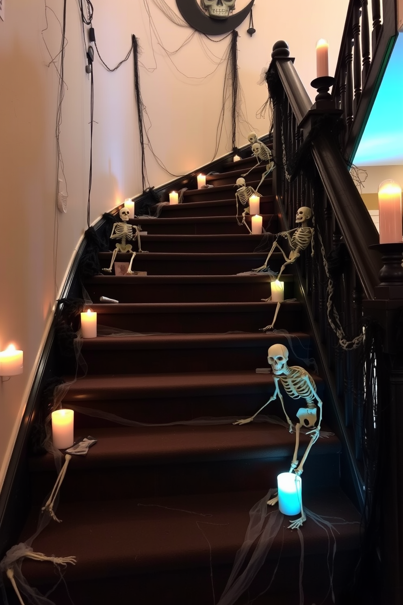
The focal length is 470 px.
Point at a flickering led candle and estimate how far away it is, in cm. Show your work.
Pixel: (63, 428)
Edge pixels: (62, 449), (63, 410)
Apparent size = √((63 - 62)² + (449 - 410)²) = 39 px
Real size ≈ 12.6 cm
Distance = focal length · real size / apparent size = 470 · 12.6 / 39 = 151.8 cm
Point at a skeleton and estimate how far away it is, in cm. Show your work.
Pixel: (304, 415)
Edge pixels: (286, 348), (302, 522)
Apparent size = √((302 - 286)² + (522 - 348)²) = 175 px
Real size ≈ 57.4 cm
Distance = focal length · real size / apparent size = 470 · 57.4 / 175 = 154.2 cm
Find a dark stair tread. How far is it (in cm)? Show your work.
Pixel: (174, 533)
Edge pixels: (34, 545), (358, 518)
Apparent size = √((358 - 34)² + (545 - 518)²) = 325 px
Real size ≈ 91.5 cm
Distance = focal length · real size / apparent size = 470 · 91.5 / 325 = 132.3 cm
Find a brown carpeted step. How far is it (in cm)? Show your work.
Pixel: (183, 454)
Edge pixels: (31, 471), (338, 452)
Apparent size = √((338 - 31)² + (471 - 452)²) = 308 px
Real size ≈ 98.8 cm
Distance = focal length · real size / apparent size = 470 · 98.8 / 308 = 150.8 cm
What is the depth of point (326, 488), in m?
1.527
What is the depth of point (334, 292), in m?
1.652
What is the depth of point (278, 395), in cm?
169.3
